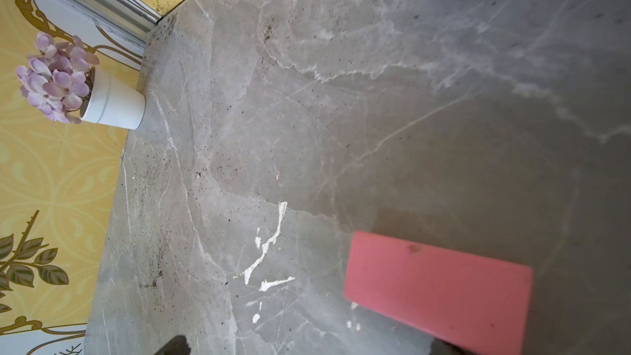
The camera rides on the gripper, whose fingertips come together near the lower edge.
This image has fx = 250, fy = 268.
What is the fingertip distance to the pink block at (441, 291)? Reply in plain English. approx 53 mm
